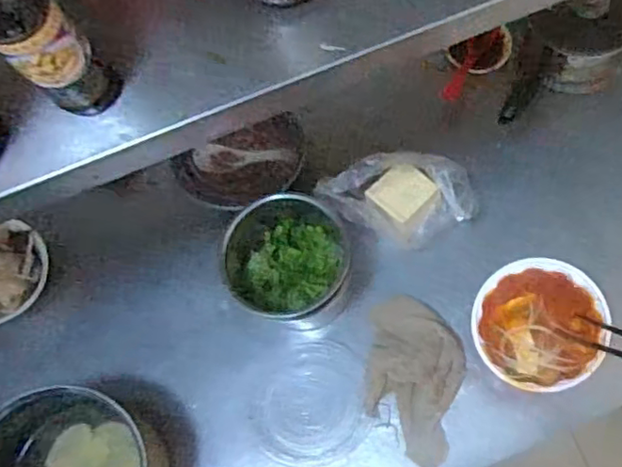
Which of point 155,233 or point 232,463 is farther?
point 155,233

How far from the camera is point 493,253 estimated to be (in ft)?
2.737

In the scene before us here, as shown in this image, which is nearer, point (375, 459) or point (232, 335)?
point (375, 459)

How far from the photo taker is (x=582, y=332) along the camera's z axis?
658 mm

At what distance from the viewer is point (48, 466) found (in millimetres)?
781

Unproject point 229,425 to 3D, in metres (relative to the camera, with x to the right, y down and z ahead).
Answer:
(-0.100, 0.249, 0.786)

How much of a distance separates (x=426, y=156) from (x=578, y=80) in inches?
10.18

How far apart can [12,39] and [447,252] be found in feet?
1.822

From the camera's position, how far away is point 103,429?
2.649 ft

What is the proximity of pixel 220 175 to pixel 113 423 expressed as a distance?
0.346m

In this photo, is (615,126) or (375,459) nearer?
(375,459)

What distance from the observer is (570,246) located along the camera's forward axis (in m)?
0.837

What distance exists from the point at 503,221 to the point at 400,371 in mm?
267

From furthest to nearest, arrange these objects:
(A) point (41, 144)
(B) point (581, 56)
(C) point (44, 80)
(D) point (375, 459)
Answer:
(B) point (581, 56) > (D) point (375, 459) > (A) point (41, 144) > (C) point (44, 80)

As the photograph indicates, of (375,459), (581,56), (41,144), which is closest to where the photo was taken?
(41,144)

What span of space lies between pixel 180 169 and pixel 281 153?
13.4cm

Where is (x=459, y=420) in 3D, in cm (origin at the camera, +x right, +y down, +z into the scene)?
(19.1, 24.1, 73.4)

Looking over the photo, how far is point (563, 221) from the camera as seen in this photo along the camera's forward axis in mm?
841

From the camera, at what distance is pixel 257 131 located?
84.3cm

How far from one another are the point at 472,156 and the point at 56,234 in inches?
22.11

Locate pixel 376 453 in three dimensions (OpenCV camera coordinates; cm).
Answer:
(8.4, 28.0, 73.7)

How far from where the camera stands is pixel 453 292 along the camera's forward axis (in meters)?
0.820

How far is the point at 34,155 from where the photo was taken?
0.528m
